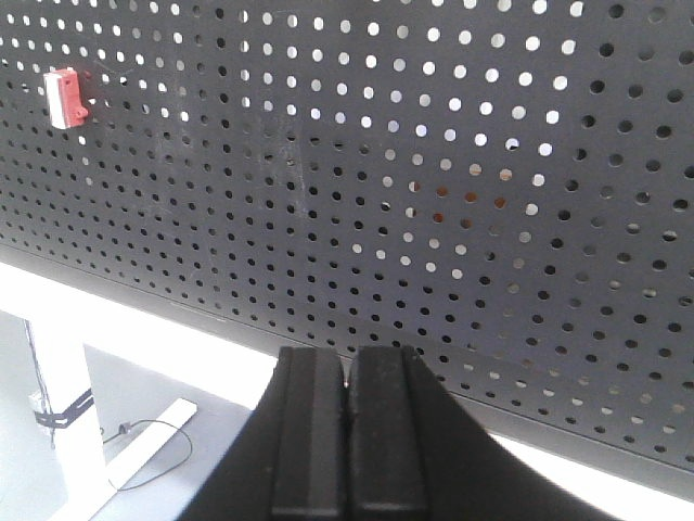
Give the depth of the point at (x=30, y=218) relative to the camera. Answer in cm. Answer in JSON.
=> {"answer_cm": 46.1}
Which one is closer to the lens, the red-and-white switch at pixel (x=65, y=97) or the point at (x=156, y=485), in this image? Answer in JSON.
=> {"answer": "red-and-white switch at pixel (x=65, y=97)"}
I wonder if the point at (x=54, y=402) is further away from the camera than the point at (x=611, y=316). Answer in JSON.
=> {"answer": true}
Find the depth of the point at (x=241, y=226). Answer in cm. Answer in JSON.
=> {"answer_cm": 36.7}
which one closer to camera, the point at (x=71, y=102) or the point at (x=591, y=221)? Answer in JSON.
=> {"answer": "point at (x=591, y=221)"}
Tell me how far it is between the red-and-white switch at pixel (x=65, y=97) and the point at (x=156, y=485). Answer in cm. Answer in JSON.
=> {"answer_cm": 114.3}
